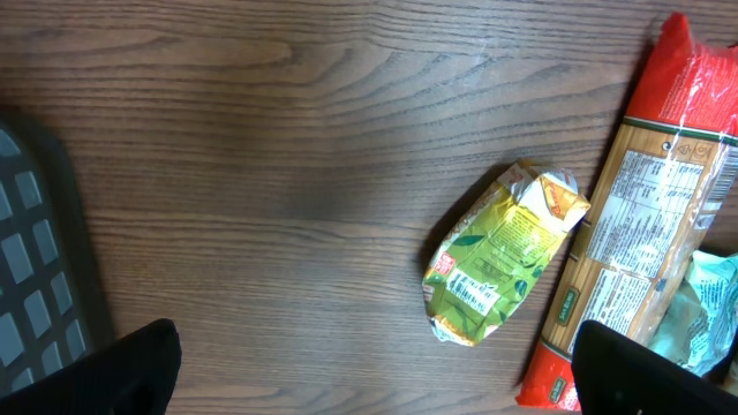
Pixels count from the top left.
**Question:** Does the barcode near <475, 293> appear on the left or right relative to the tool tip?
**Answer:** Right.

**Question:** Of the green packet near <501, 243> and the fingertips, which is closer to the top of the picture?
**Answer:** The green packet near <501, 243>.

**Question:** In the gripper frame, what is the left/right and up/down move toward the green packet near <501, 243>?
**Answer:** Right 8.5 centimeters, then down 5.6 centimeters.

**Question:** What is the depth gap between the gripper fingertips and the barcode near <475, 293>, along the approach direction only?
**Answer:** About 13.9 centimeters.

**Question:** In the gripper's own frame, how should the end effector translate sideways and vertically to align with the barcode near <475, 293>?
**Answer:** Right 7.4 centimeters, then down 9.6 centimeters.

